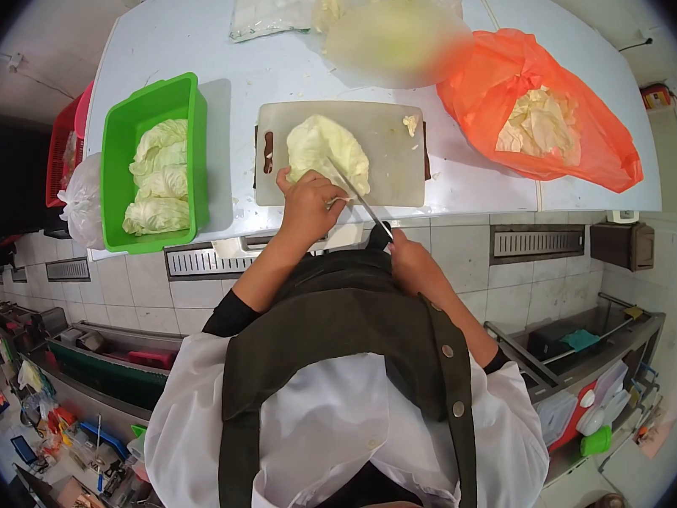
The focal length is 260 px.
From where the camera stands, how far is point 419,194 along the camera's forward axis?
43.6 cm

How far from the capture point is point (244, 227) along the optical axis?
0.456 metres

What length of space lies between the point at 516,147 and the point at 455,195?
0.506ft

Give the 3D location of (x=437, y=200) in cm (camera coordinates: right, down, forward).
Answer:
(18.3, -9.9, 45.4)

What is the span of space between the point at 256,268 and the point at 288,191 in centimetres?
12.0

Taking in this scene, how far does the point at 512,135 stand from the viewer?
329 millimetres

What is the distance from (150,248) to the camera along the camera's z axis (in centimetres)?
35.2

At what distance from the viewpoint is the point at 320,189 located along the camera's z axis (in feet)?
1.148

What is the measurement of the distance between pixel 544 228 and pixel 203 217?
1973mm

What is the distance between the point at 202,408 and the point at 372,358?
0.149 m

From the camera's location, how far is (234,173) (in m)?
0.435

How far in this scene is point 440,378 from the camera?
0.194 metres

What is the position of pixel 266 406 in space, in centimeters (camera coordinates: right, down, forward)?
(-5.6, 12.0, 17.4)

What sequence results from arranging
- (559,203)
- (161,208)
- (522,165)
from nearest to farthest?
(522,165) < (161,208) < (559,203)

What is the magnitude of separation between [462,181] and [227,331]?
480mm

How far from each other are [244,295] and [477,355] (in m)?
0.345

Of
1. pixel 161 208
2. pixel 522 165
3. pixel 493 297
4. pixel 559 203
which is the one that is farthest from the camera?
pixel 493 297

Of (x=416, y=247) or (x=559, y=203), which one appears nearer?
(x=416, y=247)

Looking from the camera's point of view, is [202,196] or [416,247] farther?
[202,196]

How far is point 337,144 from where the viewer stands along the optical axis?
1.141ft

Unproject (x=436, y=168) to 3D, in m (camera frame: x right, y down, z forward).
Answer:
(0.180, -0.158, 0.441)

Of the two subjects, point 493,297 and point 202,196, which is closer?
point 202,196

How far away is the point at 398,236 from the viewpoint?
380 millimetres
